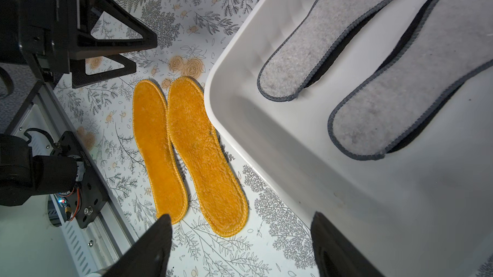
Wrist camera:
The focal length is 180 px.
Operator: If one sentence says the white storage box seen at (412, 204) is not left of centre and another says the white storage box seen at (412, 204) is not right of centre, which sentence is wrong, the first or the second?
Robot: the second
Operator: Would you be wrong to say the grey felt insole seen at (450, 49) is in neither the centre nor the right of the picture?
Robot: yes
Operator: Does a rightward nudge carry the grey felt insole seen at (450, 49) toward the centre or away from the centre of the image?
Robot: away from the centre
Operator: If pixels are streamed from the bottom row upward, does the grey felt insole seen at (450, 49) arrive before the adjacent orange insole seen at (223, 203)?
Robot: no
